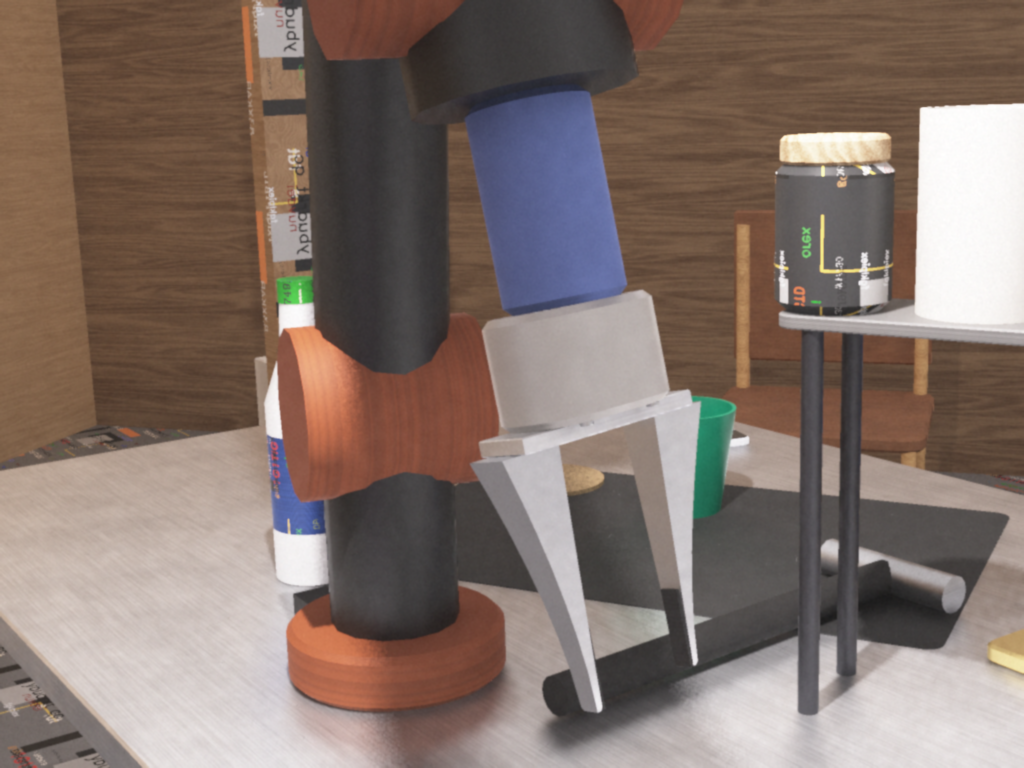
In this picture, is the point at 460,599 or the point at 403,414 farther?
the point at 460,599

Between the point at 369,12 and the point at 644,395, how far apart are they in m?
0.161

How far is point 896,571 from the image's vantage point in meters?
1.001

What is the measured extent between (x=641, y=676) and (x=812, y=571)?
12.7 centimetres

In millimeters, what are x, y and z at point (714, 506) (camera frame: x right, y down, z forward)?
(174, 105, 1213)

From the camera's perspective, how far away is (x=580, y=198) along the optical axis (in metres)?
0.487

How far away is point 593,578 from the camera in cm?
107.0

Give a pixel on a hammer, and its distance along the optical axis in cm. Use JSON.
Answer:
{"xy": [760, 624], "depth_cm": 92.4}

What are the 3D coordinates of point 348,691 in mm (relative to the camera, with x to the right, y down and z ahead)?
(-99, 186, 855)

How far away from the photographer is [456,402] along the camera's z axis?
33.27 inches

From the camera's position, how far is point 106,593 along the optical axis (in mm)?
1076

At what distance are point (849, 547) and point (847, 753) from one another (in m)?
0.135

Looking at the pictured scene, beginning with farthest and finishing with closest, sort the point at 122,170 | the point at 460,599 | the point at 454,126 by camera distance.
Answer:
the point at 122,170
the point at 454,126
the point at 460,599

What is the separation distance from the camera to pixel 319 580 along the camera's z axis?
1.075 m

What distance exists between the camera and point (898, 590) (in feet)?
3.279

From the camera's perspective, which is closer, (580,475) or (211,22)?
(580,475)

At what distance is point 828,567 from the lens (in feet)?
3.440

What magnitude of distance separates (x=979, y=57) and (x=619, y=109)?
1009 mm
